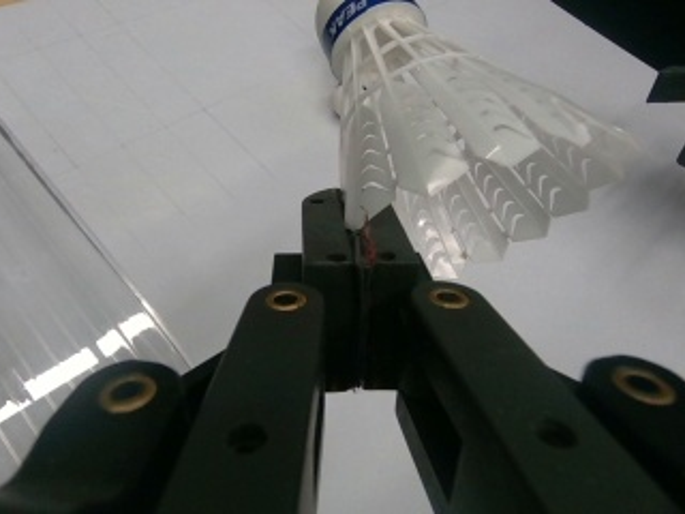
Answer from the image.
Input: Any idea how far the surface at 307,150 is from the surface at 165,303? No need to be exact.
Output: 0.14 m.
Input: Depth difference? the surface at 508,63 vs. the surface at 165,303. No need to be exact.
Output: 0.19 m.
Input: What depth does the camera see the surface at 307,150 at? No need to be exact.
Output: 0.31 m.
